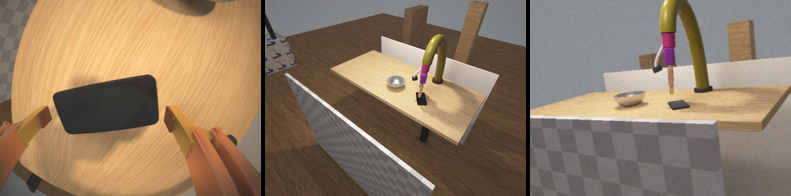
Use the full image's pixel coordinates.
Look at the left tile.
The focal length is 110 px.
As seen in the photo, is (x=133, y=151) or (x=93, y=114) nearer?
(x=93, y=114)

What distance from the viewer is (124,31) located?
0.385 feet

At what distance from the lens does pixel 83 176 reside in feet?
0.66

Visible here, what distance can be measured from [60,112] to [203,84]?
20.9 cm

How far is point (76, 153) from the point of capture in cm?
17.5

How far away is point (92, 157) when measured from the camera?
0.18m

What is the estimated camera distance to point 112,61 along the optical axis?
128mm

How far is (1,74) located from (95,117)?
56.8cm

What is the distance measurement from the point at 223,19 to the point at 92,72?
0.22 meters

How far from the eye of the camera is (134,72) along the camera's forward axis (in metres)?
0.13

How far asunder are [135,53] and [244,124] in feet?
1.03

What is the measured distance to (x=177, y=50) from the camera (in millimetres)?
127

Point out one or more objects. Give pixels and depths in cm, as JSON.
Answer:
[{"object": "phone", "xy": [108, 105], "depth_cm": 13.7}]

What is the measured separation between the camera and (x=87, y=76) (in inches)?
5.22

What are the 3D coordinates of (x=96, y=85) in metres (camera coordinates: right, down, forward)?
(-0.039, -0.015, 0.129)

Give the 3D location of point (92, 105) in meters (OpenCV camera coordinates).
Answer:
(-0.048, 0.009, 0.136)

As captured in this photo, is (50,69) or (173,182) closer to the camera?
(50,69)

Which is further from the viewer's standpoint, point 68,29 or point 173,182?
point 173,182
